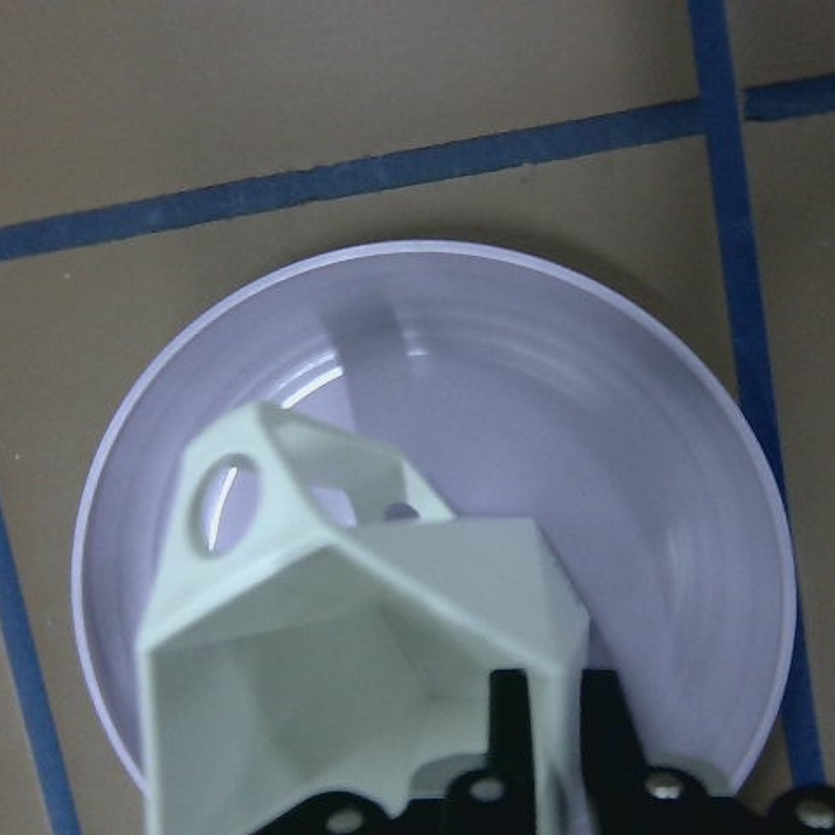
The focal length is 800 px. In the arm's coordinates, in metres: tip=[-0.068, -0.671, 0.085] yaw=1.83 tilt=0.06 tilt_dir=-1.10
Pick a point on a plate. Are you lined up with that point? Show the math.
Plate: pixel (536, 395)
Where the gripper would land: (558, 599)
Gap right in the picture ≈ -0.006 m
Gap up in the picture ≈ 0.056 m
Picture right, in the arm's axes = (cos(yaw), sin(yaw)) = (cos(1.83), sin(1.83)) = (-0.256, 0.967)
Picture up, in the arm's axes = (-sin(yaw), cos(yaw)) = (-0.967, -0.256)
Move = gap right × picture right + gap up × picture up = -0.006 × (-0.256, 0.967) + 0.056 × (-0.967, -0.256) = (-0.053, -0.020) m
New position = tip + move = (-0.068, -0.671) + (-0.053, -0.020) = (-0.121, -0.691) m
Length of the move = √((-0.053)² + (-0.020)²) = 0.057 m
Lined up (within 0.02 m)? 0.057 ≥ 0.02, so no
